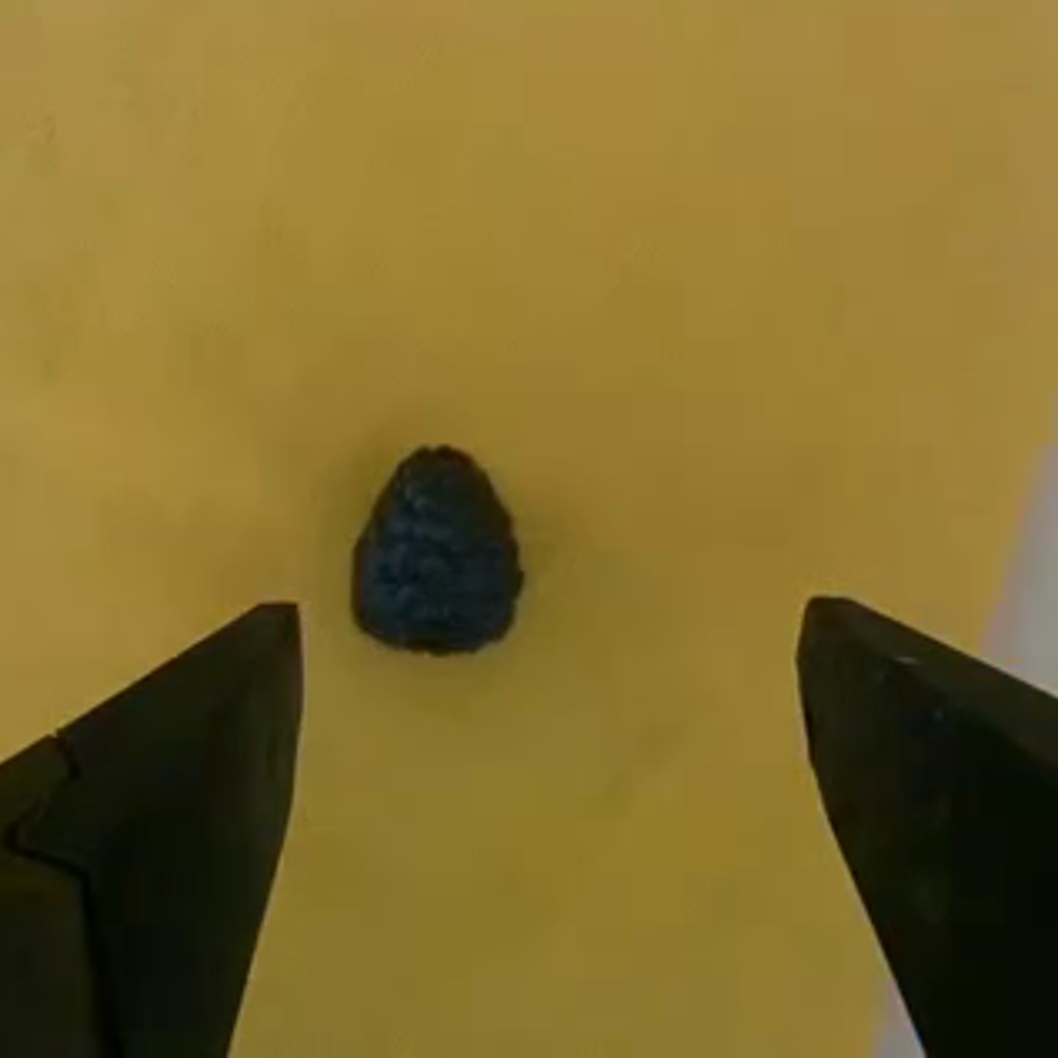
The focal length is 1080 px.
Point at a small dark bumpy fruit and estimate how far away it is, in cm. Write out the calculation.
Position in the image: (435, 579)
Edges: (438, 448), (438, 652)
Apparent size = 652 - 448 = 204 px
True size ≈ 2.7 cm
Distance = focal length · true size / apparent size = 1080 · 2.7 / 204 = 14.3 cm
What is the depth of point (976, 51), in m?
0.15
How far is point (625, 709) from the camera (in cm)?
15.3
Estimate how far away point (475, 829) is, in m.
0.15
